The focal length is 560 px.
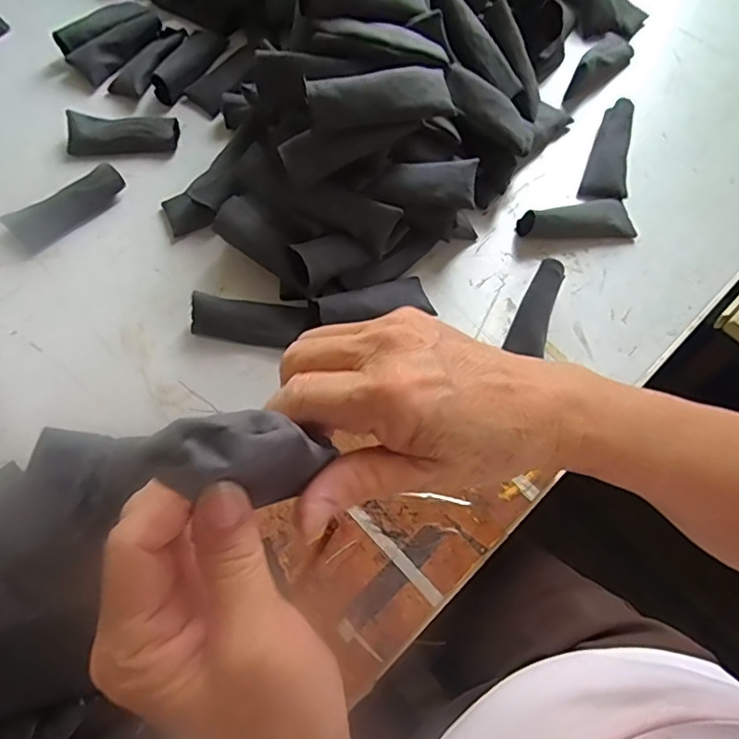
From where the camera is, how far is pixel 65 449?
43.4 cm

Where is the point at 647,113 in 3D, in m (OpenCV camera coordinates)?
(0.290, -0.267, 0.586)

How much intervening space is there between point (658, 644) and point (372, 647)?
209 millimetres

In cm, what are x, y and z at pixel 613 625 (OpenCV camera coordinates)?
(18.4, 19.3, 42.4)

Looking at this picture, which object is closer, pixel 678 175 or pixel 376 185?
pixel 376 185

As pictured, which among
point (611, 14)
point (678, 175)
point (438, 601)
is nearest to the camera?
point (438, 601)

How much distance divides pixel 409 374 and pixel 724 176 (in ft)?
1.715

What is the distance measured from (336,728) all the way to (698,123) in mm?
642

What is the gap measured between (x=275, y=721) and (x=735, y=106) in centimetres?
69.4

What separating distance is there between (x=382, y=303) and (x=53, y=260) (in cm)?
30.2

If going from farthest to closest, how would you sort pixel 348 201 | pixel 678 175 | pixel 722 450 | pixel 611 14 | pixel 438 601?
pixel 611 14 > pixel 678 175 > pixel 348 201 > pixel 438 601 > pixel 722 450

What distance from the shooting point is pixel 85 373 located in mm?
465

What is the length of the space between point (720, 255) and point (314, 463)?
490 mm

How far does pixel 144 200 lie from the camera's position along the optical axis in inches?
20.88

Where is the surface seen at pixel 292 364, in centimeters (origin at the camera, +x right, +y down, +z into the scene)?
(-3.0, -0.2, 22.1)

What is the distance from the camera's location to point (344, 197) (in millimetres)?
448

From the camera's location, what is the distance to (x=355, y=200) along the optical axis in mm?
449

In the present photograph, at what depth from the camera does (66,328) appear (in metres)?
0.482

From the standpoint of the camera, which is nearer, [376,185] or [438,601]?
[438,601]

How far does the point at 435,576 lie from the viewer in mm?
393

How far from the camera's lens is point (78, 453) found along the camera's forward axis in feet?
1.418

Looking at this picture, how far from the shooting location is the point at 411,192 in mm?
474

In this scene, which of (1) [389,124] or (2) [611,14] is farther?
(2) [611,14]
